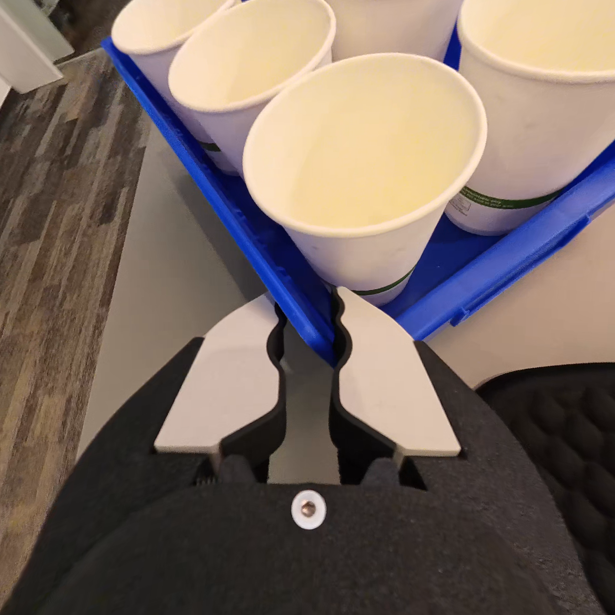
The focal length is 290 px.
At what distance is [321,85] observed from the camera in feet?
0.387

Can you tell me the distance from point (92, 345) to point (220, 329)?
4.520 feet

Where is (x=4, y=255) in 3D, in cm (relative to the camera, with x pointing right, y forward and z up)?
(-161.7, 156.8, 27.4)

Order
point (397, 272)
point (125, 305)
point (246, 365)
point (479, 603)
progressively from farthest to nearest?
point (125, 305) > point (397, 272) > point (246, 365) > point (479, 603)

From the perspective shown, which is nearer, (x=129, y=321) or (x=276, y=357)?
(x=276, y=357)

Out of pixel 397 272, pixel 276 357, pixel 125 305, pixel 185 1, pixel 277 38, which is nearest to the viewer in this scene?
pixel 276 357

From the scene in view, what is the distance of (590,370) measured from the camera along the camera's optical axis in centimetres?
14.2

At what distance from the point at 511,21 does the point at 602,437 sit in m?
0.191

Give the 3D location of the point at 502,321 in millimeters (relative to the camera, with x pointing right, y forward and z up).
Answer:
(121, 174, -9)

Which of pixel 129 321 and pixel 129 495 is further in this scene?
pixel 129 321

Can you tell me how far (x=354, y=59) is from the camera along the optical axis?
11.4 centimetres

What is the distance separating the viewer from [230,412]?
0.231 ft

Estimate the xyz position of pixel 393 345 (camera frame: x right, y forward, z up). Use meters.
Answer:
(0.028, 0.092, -0.013)

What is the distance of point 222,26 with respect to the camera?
0.157 m

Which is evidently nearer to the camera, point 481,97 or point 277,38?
point 481,97

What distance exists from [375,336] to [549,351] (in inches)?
5.30

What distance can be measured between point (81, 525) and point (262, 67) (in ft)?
0.672

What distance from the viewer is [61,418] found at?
1.087 meters

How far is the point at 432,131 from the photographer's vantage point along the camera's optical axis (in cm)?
11.1

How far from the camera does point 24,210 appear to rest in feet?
5.538

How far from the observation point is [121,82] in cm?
199.2

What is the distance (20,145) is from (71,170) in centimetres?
70.6

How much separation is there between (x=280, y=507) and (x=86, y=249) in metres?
1.760
